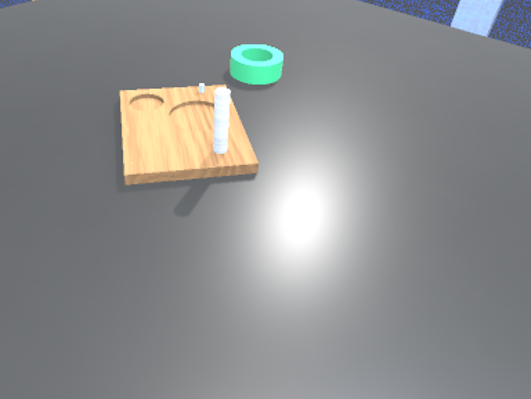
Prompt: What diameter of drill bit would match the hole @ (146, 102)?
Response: About 3.0 cm

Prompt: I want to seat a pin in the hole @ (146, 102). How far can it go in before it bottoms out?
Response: About 0.4 cm

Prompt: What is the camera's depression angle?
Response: About 41°

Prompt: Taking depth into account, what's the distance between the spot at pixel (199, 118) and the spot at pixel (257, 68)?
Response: About 9.3 cm

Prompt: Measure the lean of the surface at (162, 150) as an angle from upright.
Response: About 90°

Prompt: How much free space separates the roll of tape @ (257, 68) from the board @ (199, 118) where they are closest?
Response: About 3.0 cm

